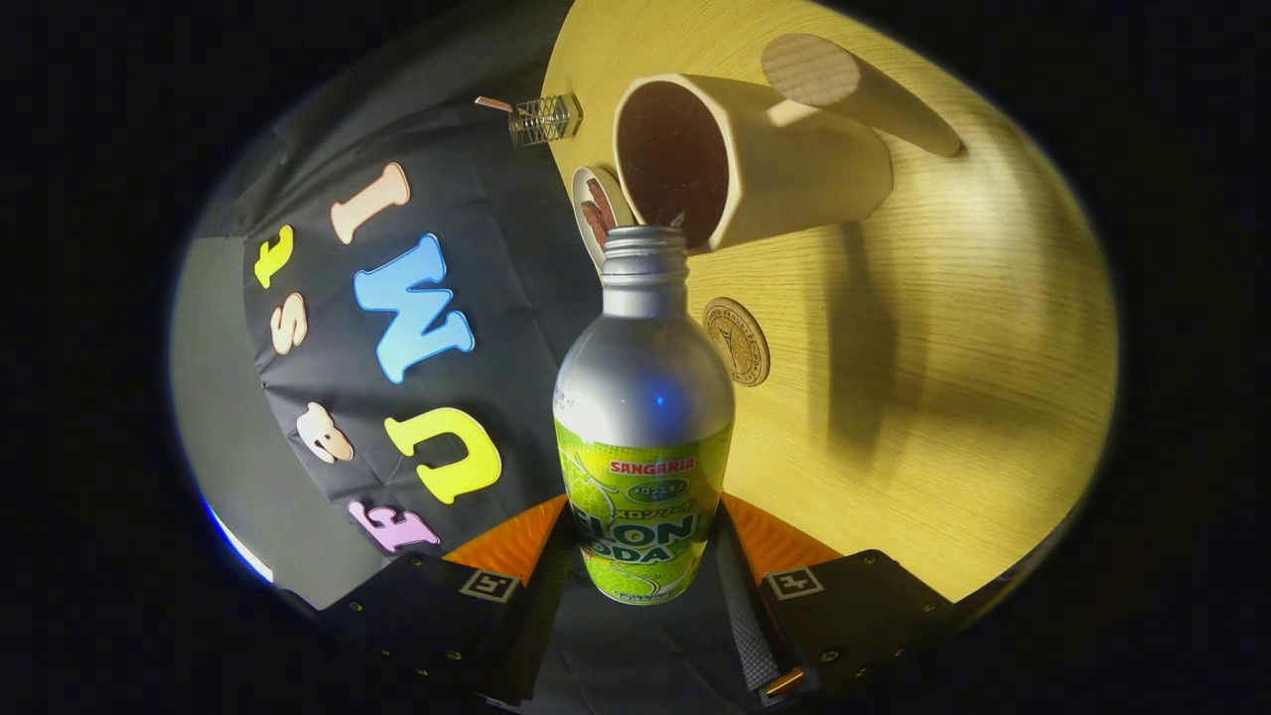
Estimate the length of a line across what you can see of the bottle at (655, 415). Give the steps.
Real span ≈ 5.6 cm
Opposite edges: (554, 415), (735, 415)
Span in pixels = 735 - 554 = 181 px
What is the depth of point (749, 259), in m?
0.248
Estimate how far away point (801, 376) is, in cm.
25.3
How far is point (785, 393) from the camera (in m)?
0.281
